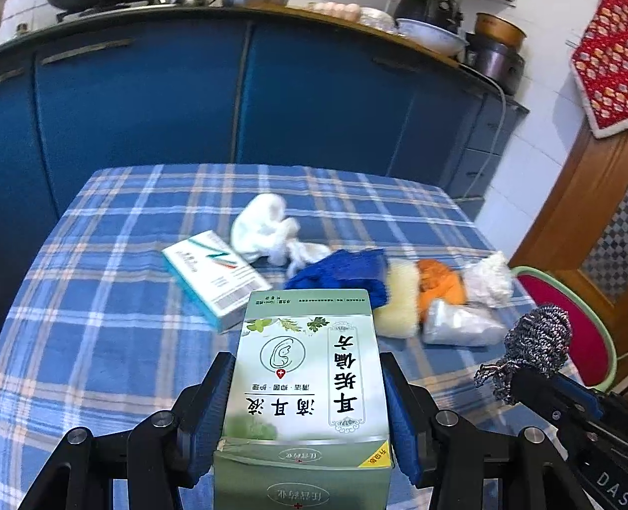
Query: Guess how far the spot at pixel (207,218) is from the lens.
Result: Approx. 311 millimeters
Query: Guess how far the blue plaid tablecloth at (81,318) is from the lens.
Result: Approx. 188 millimeters
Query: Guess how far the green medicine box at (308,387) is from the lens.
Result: Approx. 98 millimeters
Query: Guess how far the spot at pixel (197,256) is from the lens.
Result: Approx. 238 millimeters
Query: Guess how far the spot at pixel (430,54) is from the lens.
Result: Approx. 631 millimeters
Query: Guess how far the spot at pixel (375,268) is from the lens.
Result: Approx. 223 millimeters
